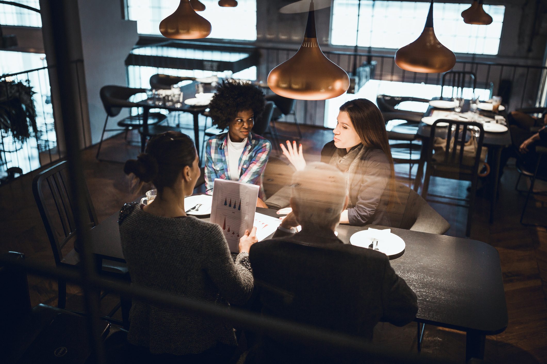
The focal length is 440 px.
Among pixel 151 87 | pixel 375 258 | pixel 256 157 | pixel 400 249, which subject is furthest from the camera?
pixel 151 87

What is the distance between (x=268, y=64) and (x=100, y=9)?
411 centimetres

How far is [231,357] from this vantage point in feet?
5.13

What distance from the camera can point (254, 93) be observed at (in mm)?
2520

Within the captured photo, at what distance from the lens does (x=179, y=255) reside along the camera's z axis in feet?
4.10

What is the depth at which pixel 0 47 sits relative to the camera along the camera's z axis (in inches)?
289

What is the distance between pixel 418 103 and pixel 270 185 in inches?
235

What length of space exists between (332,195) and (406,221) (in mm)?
1036

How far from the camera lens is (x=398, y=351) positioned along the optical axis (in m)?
0.47

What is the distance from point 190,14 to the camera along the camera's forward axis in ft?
7.00

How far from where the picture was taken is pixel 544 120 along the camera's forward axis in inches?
154

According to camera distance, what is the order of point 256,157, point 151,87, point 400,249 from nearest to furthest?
point 400,249 → point 256,157 → point 151,87

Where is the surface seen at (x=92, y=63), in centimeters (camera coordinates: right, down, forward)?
(-208, -137, 505)

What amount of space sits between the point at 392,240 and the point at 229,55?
7.70 m

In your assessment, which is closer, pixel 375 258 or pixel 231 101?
pixel 375 258

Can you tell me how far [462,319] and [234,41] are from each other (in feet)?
30.5

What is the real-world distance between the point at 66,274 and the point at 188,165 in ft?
2.67

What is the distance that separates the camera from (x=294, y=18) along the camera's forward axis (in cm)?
939

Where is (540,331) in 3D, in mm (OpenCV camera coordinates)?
(1371, 768, 2258)

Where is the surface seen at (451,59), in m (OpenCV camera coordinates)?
(0.73, -0.50, 1.80)

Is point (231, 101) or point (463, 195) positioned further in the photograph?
point (463, 195)

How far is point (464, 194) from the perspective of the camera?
396 cm

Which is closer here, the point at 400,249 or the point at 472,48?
the point at 400,249
